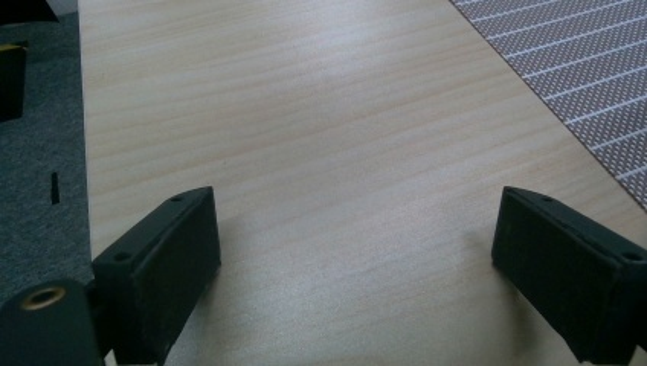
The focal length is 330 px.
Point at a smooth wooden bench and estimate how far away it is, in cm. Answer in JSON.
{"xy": [321, 115], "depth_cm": 12.7}
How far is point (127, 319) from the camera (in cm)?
6.0
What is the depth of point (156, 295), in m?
0.064
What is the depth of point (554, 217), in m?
0.067
